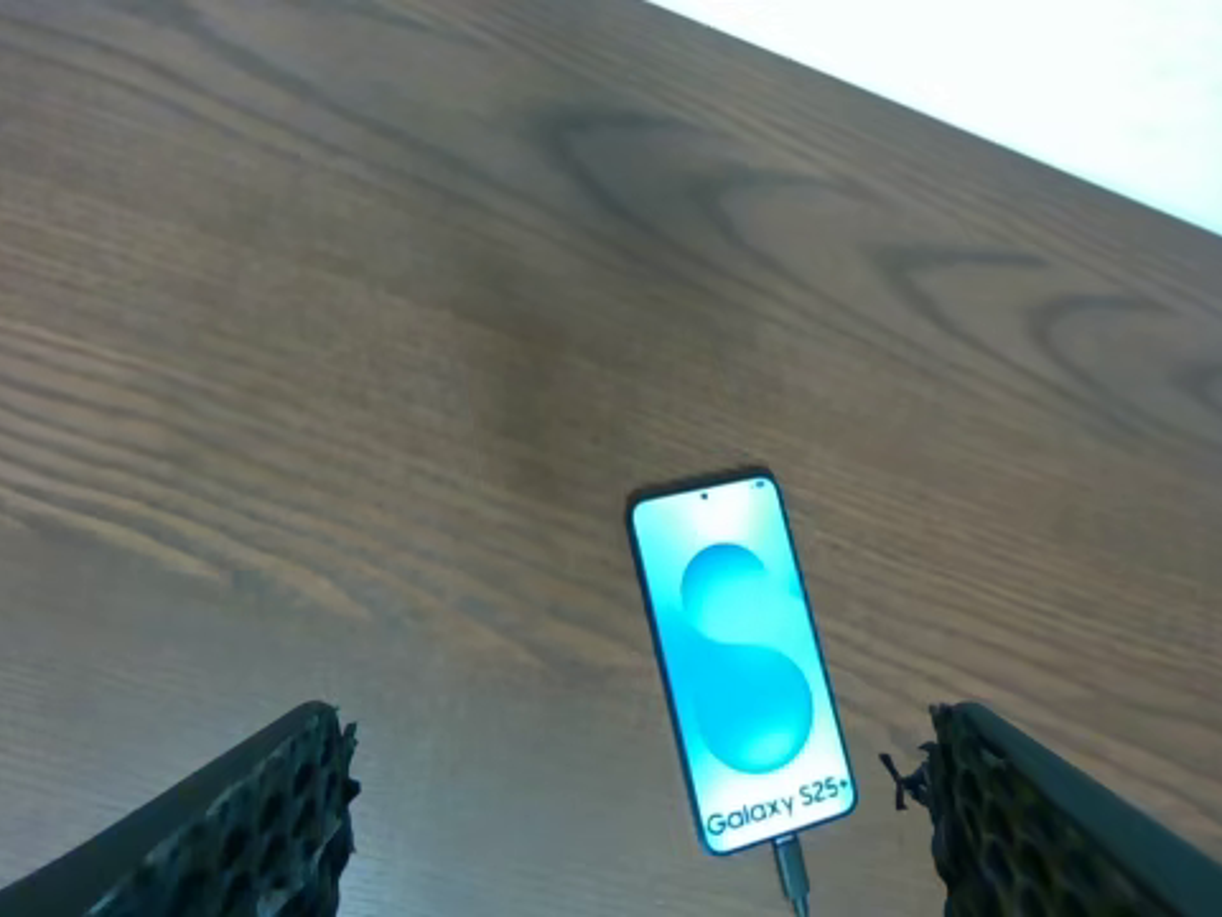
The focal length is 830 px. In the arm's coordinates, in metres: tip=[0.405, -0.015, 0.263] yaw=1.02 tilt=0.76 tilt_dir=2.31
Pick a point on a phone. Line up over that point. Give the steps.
Phone: pixel (709, 526)
Going straight down, the gripper lands at: (463, 698)
Gap right in the picture: about 0.104 m
Gap up in the picture: about 0.077 m
Picture right, in the arm's axes = (cos(yaw), sin(yaw)) = (cos(1.02), sin(1.02)) = (0.523, 0.852)
Picture up, in the arm's axes = (-sin(yaw), cos(yaw)) = (-0.852, 0.523)
Move = gap right * picture right + gap up * picture up = 0.104 * (0.523, 0.852) + 0.077 * (-0.852, 0.523) = (-0.011, 0.129) m
Target = tip + move = (0.405, -0.015) + (-0.011, 0.129) = (0.394, 0.114) m
Length of the move = sqrt((-0.011)^2 + 0.129^2) = 0.129 m
Already lined up (within 0.02 m)? 0.129 >= 0.02, so no
